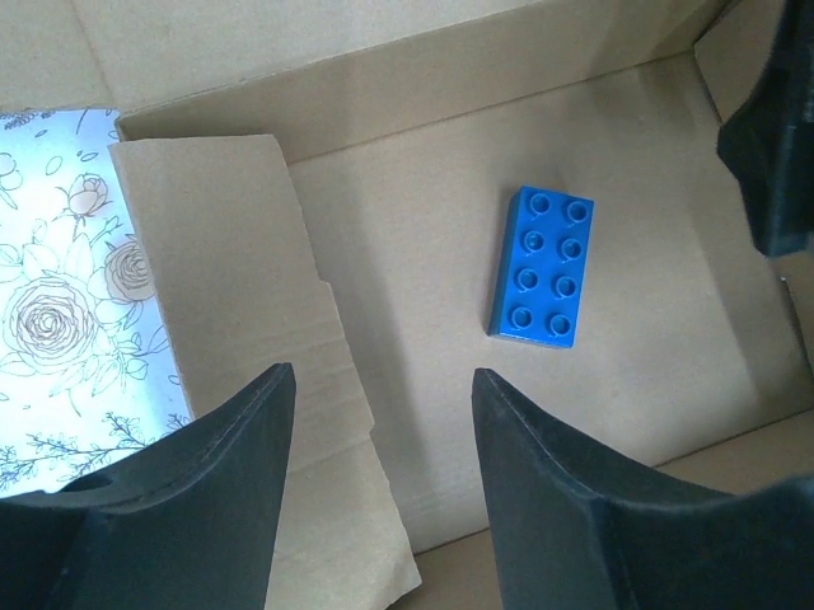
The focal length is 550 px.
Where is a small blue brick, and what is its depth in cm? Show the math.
Location: (551, 216)
Opposite edges: (530, 341), (555, 192)
Apparent span = √((555 - 530)² + (341 - 192)²) = 151 px
True span ≈ 6.4 cm
Distance from the camera = focal length × true span / apparent span = 550 × 6.4 / 151 = 23.3 cm
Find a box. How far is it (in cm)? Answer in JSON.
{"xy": [745, 375], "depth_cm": 25.1}
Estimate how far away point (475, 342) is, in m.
0.24
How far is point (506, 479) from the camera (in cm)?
10.9
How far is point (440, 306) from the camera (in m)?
0.24
